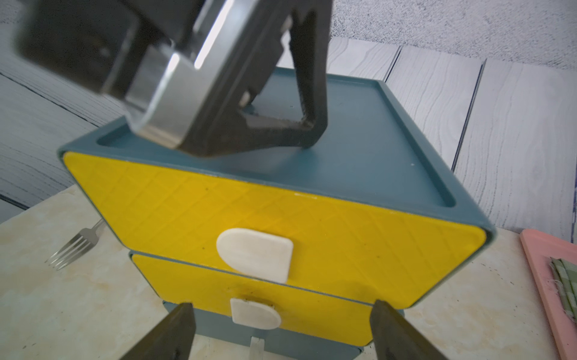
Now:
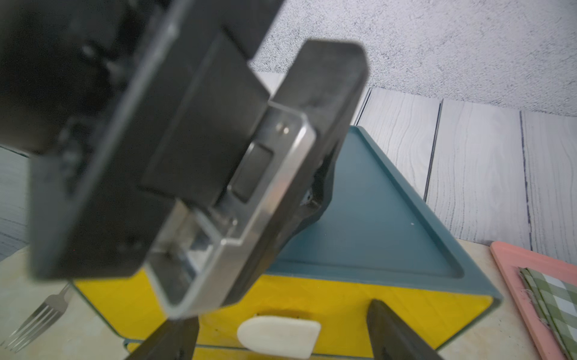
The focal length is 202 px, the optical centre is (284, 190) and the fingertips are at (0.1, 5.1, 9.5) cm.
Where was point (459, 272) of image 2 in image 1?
[451, 203]
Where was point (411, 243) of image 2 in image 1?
[405, 178]
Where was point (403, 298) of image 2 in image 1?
[383, 228]
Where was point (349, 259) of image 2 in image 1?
[334, 182]
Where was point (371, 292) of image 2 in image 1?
[348, 218]
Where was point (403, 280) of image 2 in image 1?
[385, 202]
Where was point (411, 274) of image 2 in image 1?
[396, 200]
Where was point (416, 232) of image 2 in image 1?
[416, 171]
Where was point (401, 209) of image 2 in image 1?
[404, 151]
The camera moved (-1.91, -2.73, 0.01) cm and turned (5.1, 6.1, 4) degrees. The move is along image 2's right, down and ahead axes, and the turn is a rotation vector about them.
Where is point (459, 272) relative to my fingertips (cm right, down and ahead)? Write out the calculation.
In image 1: (451, 203)
Lens distortion: small
Corrected for the turn = (451, 203) rotated by (-5.1, -6.1, -4) degrees = (420, 209)
Disparity in y = 209 − 272 = -63 px
Pixels from centre = 209 − 190 = 19 px
Depth = (focal length × move down − pixels from centre × move ahead) ÷ disparity = (202 × (-2.73) − 19 × 0.01) ÷ (-63) = (-551.46 − 0.19) ÷ (-63) = -551.65 ÷ (-63) = 8.8 cm
Right of the camera ≈ 7.6 cm
Down from the camera ≈ 3.3 cm
Offset = (right, down, depth) − fingertips = (7.6, 3.3, 8.8) − (0.1, 5.1, 9.5) = (7.5, -1.8, -0.7) cm
Is that point where the fingertips would close? no
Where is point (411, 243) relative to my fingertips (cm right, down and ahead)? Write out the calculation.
In image 1: (405, 178)
Lens distortion: small, but non-square pixels can throw off triangulation
Depth by eye ≈ 10.9 cm
Right of the camera ≈ 6.8 cm
Down from the camera ≈ 2.6 cm
Offset = (right, down, depth) − fingertips = (6.8, 2.6, 10.9) − (0.1, 5.1, 9.5) = (6.7, -2.5, 1.4) cm
Is that point where the fingertips would close? no
